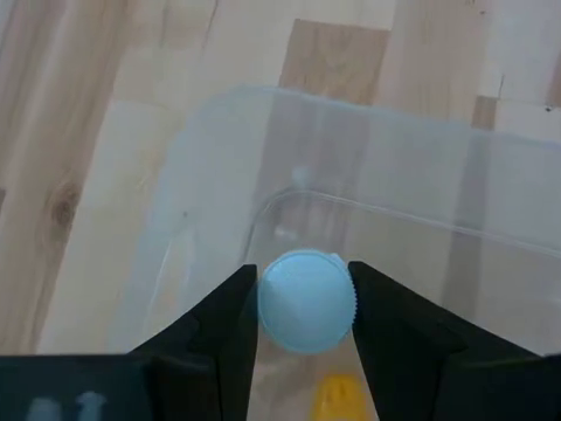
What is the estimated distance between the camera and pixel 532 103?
0.170 m

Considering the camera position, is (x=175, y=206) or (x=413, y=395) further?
(x=175, y=206)

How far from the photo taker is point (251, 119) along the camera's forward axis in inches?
7.29

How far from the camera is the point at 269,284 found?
9.5cm

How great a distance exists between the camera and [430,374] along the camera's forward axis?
0.203 ft

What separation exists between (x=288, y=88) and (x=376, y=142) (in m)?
0.050

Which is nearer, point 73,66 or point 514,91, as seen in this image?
point 514,91

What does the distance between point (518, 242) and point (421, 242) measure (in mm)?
39

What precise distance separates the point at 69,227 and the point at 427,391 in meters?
0.184

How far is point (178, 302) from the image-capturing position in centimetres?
17.6

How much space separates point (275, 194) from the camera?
17.8 cm

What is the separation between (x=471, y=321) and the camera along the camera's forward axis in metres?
0.160

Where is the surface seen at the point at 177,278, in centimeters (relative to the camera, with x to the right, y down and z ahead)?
(-4.9, 3.3, 17.8)

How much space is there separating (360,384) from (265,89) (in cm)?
14.1

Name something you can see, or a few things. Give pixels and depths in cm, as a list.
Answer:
- white-capped bottle (306, 301): 9.4 cm

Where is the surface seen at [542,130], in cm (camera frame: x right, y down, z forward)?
(11.4, -3.5, 16.8)

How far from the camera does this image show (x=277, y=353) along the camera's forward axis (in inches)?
6.57

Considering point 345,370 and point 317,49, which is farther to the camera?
point 317,49
